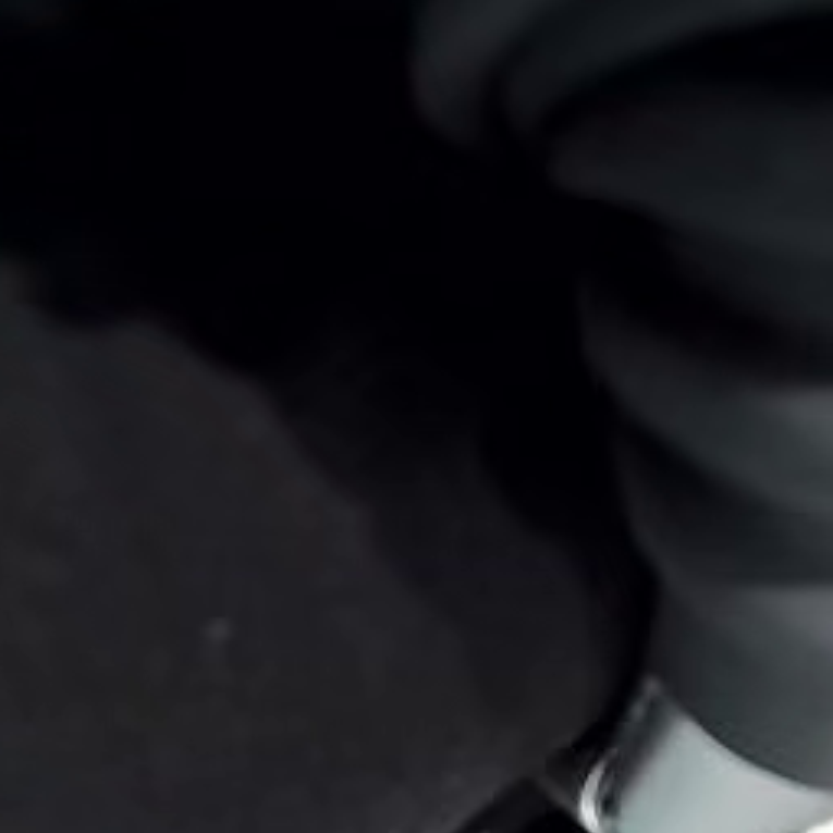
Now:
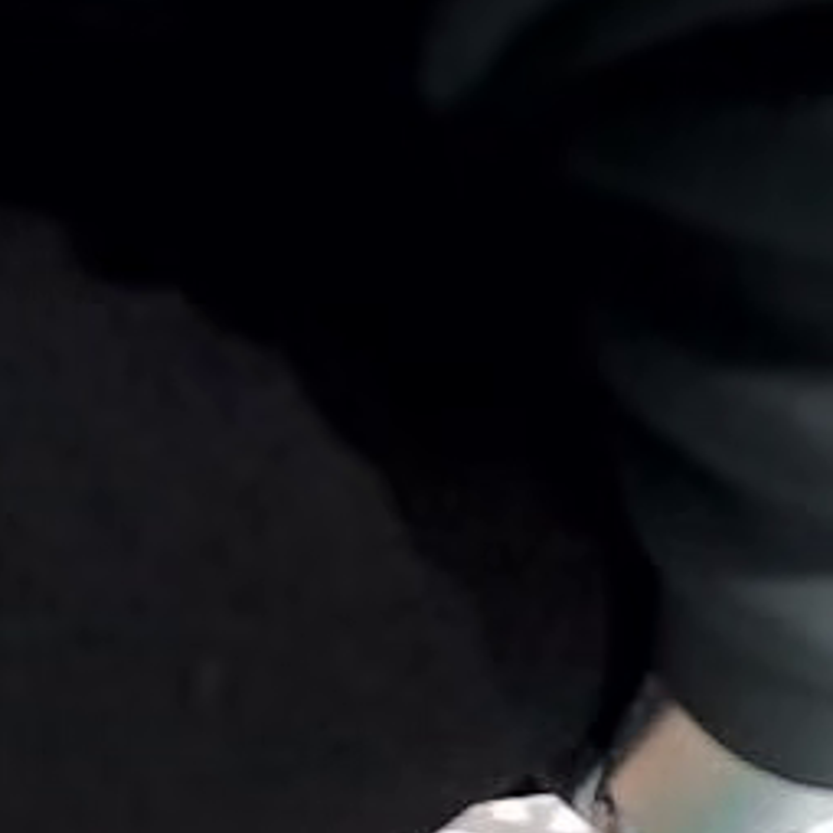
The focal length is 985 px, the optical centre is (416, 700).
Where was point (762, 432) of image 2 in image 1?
on the gripper
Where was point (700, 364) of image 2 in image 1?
on the gripper
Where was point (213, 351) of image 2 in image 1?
moved
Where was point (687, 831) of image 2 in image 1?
on the gripper
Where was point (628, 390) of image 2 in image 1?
on the gripper
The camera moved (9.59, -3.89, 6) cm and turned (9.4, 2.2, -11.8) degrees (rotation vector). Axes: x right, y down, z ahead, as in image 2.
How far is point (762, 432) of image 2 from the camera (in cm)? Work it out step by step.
Same point in image 1: it moves with the camera, so can't triangulate
Depth by eye ≈ 6.4 cm
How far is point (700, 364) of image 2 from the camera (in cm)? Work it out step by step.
Same point in image 1: it moves with the camera, so can't triangulate
Depth by eye ≈ 6.4 cm
